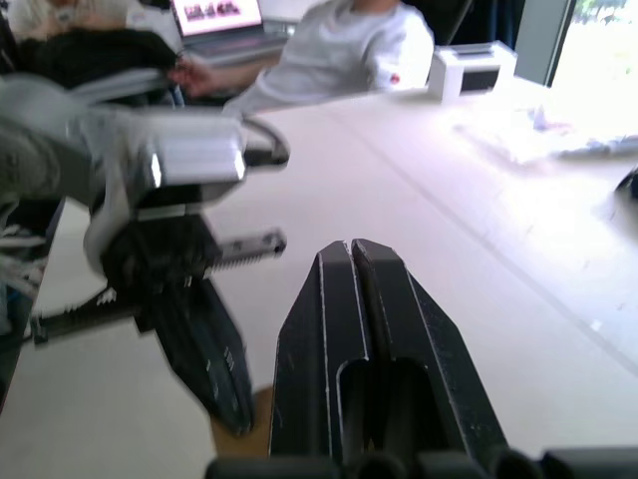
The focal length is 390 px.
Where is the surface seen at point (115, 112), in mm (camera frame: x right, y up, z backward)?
(-118, 72, -222)

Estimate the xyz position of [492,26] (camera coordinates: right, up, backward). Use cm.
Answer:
(40.2, 49.1, -89.8)

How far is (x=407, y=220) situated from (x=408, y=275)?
1.037ft

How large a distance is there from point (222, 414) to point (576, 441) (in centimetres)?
18.9

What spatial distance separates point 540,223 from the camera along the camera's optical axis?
366mm

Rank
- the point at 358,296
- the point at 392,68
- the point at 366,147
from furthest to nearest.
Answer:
the point at 392,68, the point at 366,147, the point at 358,296

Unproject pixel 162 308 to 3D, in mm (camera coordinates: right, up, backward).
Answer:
(-69, -31, -171)

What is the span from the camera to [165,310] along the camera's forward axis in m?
0.170

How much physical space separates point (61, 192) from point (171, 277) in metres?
0.108

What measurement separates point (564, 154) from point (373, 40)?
0.539 metres

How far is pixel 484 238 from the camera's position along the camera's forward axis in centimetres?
35.3

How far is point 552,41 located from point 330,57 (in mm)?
536

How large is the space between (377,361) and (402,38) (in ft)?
2.973

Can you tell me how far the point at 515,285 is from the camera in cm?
30.1

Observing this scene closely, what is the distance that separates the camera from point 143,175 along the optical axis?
0.133 m

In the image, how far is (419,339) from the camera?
6.3 cm

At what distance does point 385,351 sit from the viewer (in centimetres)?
6.2

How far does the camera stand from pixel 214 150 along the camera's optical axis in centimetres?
14.4

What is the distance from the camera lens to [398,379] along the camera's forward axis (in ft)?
0.202

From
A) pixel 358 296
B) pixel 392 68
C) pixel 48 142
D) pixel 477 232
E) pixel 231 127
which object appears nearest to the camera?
pixel 358 296

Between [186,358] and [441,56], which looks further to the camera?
[441,56]

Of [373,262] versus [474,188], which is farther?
[474,188]
